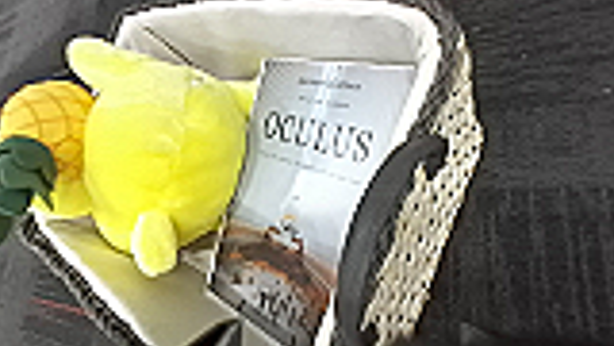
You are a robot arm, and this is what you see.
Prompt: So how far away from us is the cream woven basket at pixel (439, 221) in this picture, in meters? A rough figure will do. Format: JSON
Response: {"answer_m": 0.28}

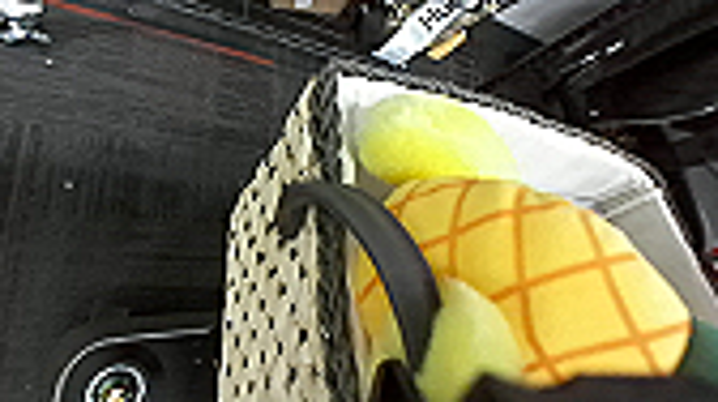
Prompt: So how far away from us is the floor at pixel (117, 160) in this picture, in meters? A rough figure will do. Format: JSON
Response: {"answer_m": 0.72}

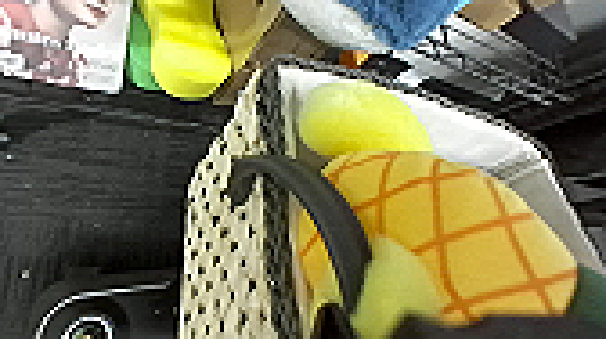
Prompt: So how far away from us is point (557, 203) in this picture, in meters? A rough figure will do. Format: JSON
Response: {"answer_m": 0.35}

